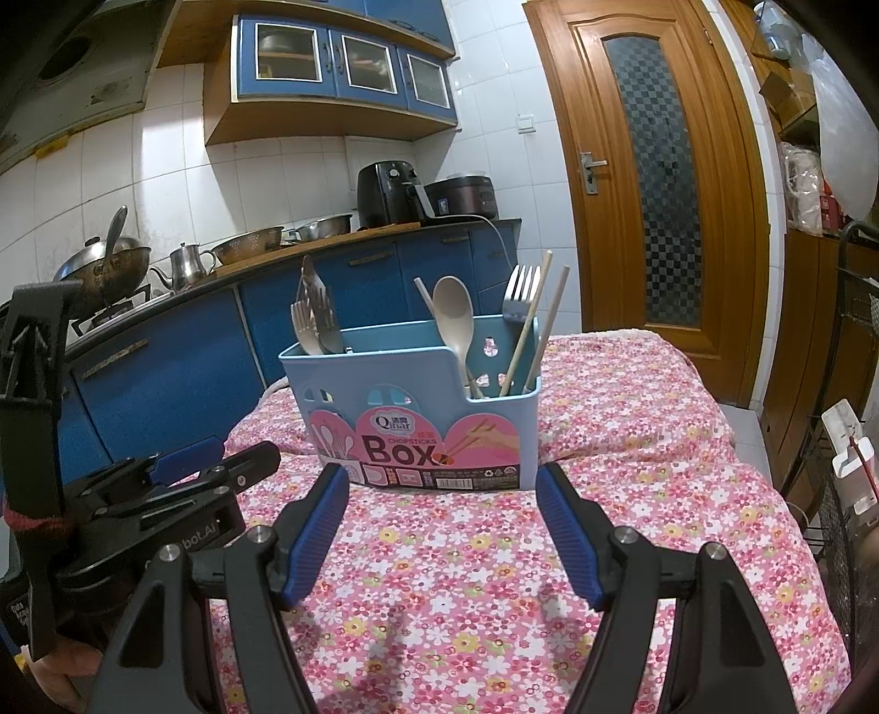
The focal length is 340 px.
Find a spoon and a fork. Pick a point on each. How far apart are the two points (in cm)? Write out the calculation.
Spoon: at (453, 308), depth ≈ 24.2 cm
Fork: at (523, 283), depth ≈ 23.9 cm
Offset across the image ≈ 5.6 cm
Depth offset = 24.2 - 23.9 = 0.3 cm
Total distance = √(offset across the image² + depth offset²) = √(5.6² + 0.3²) = 5.6 cm
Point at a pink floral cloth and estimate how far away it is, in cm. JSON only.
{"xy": [444, 603], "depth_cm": 15.5}
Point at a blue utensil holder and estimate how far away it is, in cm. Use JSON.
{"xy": [401, 365], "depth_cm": 20.5}
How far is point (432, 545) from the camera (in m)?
0.20
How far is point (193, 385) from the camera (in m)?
0.52
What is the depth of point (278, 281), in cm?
64.0
